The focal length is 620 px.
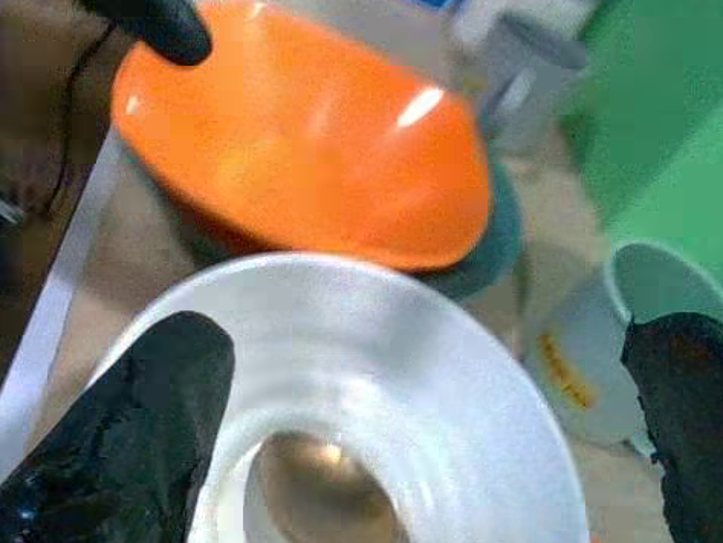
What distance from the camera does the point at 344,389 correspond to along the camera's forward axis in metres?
0.249

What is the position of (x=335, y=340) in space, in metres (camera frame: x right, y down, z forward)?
(-0.010, 0.027, 0.243)

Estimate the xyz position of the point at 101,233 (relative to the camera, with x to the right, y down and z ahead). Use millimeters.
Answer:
(-121, -18, 295)

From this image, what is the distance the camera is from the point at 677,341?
0.088 metres

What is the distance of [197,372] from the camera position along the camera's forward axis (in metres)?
0.088

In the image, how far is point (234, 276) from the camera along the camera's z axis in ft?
0.694

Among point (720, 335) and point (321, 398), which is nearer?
point (720, 335)

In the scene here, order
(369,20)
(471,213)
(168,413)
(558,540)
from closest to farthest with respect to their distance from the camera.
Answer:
(168,413)
(558,540)
(471,213)
(369,20)

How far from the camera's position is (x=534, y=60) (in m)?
0.407

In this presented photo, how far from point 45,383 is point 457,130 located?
24.6 cm

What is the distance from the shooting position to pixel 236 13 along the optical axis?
0.338 m

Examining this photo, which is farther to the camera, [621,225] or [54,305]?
[621,225]

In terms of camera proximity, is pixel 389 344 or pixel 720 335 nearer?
pixel 720 335

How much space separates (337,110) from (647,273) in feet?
0.654

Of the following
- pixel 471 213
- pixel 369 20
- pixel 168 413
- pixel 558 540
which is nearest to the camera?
pixel 168 413

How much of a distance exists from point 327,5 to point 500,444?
418 mm

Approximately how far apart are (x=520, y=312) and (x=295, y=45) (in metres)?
0.199

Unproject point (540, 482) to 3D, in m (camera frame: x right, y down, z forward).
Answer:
(0.064, 0.076, 0.217)

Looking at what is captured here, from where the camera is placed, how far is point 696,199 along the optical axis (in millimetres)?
354

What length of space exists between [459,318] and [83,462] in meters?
0.185

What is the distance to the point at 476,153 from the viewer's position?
346 millimetres

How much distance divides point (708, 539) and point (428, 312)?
0.534 feet

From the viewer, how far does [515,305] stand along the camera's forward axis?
1.143 feet
